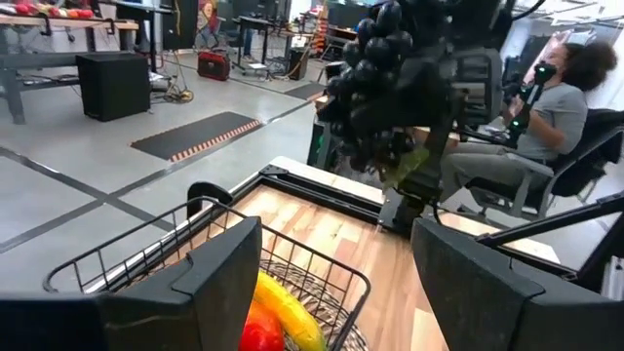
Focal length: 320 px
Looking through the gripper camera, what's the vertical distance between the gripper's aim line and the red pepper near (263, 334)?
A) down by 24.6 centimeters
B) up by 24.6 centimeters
A
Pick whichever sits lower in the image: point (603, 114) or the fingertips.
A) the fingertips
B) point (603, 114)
A
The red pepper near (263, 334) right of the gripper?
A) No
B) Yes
A
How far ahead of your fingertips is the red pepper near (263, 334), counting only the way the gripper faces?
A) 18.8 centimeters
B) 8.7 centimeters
A
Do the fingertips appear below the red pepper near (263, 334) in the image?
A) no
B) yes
A
